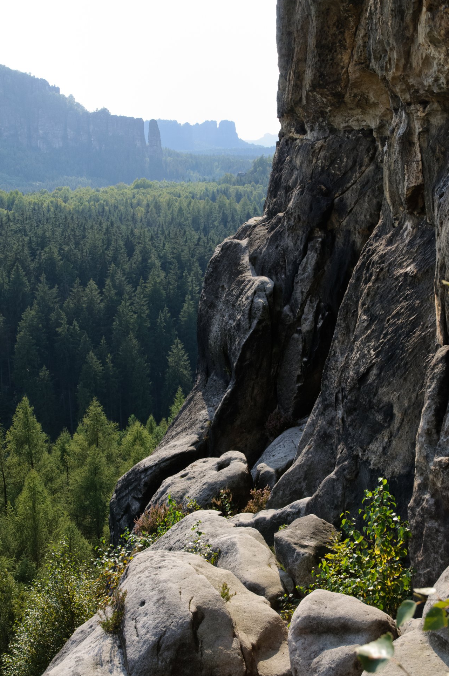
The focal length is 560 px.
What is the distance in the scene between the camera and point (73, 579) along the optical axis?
15704mm

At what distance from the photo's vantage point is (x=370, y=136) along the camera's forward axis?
15055mm

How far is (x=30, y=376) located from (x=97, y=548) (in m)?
61.6

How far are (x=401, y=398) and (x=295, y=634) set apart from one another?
14.0 ft

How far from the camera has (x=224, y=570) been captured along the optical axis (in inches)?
330

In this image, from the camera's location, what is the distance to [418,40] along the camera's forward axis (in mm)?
7873

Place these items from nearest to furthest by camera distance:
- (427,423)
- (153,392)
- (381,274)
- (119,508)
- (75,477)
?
(427,423) → (381,274) → (119,508) → (75,477) → (153,392)

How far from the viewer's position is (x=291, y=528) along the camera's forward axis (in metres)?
9.35

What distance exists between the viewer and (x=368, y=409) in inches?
390

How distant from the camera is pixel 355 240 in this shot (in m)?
15.5

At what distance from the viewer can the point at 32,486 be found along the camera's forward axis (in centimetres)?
3564

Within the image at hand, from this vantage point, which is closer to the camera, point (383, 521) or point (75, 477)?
point (383, 521)

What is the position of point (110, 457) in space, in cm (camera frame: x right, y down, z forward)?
(-939, 977, 4636)

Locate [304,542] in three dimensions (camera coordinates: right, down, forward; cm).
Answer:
(126, 321, 887)

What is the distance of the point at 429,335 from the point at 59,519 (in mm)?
32107

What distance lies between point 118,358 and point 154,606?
6646cm

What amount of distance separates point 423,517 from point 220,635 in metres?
2.84

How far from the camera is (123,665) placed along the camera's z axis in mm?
6620

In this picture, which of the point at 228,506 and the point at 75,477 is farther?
the point at 75,477

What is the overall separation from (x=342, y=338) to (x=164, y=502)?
7.34 meters

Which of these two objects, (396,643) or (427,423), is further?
(427,423)

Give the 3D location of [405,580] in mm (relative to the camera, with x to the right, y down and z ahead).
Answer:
(2111, 2828, 6589)

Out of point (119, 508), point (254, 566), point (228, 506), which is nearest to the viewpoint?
point (254, 566)
